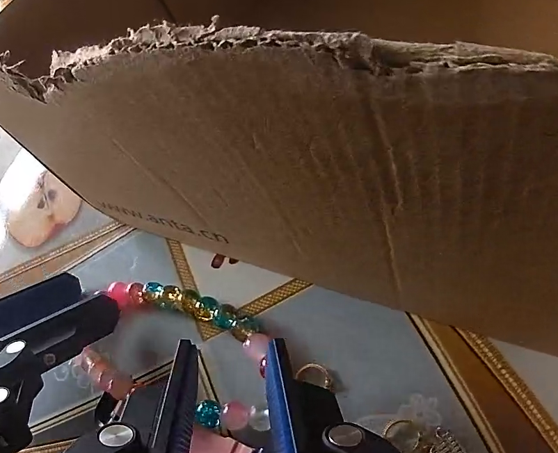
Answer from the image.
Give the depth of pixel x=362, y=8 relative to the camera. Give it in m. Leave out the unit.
0.217
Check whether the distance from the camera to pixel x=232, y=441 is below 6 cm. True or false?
false
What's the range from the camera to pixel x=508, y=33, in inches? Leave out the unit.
6.8
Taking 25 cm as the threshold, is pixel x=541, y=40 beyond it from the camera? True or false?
false
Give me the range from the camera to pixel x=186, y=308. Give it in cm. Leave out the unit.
16.8
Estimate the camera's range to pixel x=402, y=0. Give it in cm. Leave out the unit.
20.8
